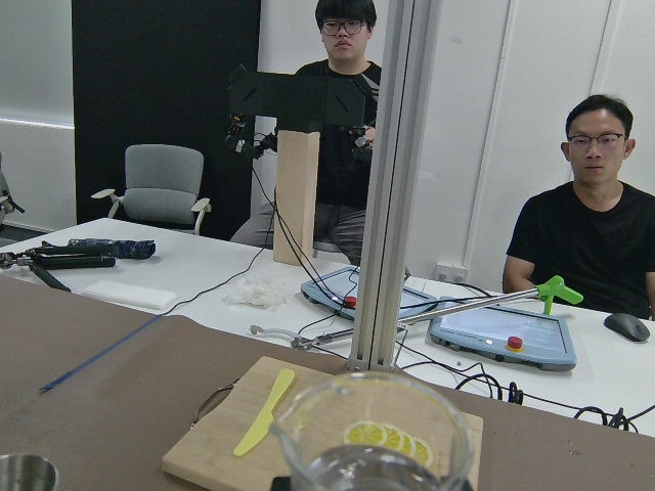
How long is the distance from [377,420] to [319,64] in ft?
5.656

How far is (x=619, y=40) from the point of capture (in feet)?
6.924

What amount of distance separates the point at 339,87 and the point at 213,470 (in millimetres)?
994

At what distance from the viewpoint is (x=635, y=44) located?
210.0 cm

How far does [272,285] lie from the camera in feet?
4.001

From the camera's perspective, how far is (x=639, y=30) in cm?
208.0

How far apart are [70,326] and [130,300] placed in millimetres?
314

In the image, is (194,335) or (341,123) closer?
(194,335)

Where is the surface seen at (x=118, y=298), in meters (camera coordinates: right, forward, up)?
(-0.498, 1.120, -0.129)

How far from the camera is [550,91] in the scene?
2.248m

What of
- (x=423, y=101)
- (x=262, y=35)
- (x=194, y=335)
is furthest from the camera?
(x=262, y=35)

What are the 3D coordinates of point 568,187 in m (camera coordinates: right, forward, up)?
(0.798, 1.576, 0.187)

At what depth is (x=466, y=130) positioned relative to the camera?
7.892 ft

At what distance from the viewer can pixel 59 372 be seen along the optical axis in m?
0.683

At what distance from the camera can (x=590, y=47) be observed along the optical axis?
2154mm

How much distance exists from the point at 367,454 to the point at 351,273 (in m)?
1.172

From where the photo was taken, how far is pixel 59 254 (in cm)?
126.4

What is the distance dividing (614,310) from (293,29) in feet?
6.594

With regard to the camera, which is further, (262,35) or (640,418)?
(262,35)

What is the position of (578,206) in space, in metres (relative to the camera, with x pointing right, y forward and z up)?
(0.809, 1.531, 0.122)

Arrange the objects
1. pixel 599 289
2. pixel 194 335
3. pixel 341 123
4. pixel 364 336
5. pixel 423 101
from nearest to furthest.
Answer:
1. pixel 423 101
2. pixel 364 336
3. pixel 194 335
4. pixel 341 123
5. pixel 599 289

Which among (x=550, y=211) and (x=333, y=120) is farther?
(x=550, y=211)

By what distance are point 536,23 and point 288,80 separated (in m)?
1.515
